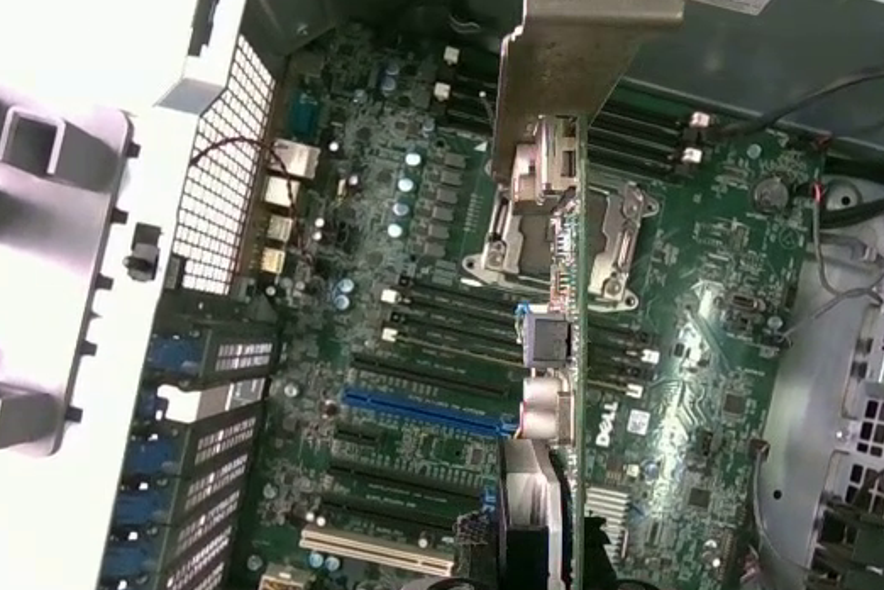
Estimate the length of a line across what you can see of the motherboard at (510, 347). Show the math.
Physical size ≈ 29.1 cm
Endpoints: (273, 304), (770, 394)
Size in pixels = √((770 - 273)² + (394 - 304)²) = 505 px
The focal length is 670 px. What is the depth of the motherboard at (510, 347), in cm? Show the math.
Distance from the camera = focal length · physical size / size in pixels = 670 · 29.1 / 505 = 38.6 cm
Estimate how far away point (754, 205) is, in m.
0.387
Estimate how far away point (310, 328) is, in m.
0.376
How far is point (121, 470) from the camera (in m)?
0.228
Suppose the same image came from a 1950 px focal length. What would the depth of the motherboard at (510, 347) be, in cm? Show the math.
Distance from the camera = focal length · physical size / size in pixels = 1950 · 29.1 / 505 = 112.4 cm
